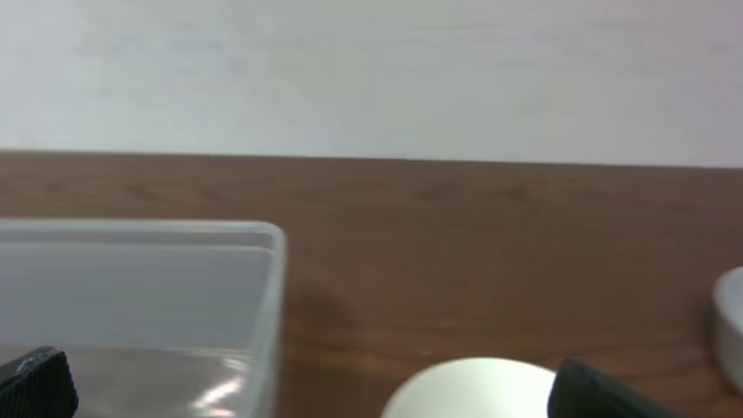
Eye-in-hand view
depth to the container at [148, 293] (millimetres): 319
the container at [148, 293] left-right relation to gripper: left
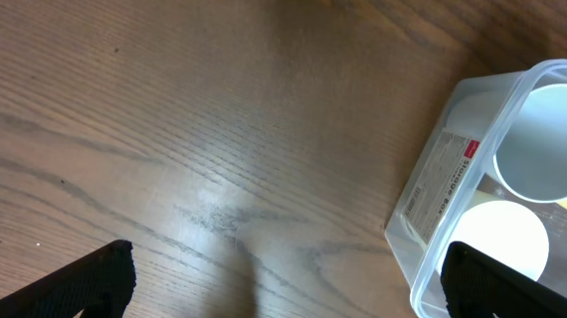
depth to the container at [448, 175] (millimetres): 226
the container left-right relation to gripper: right
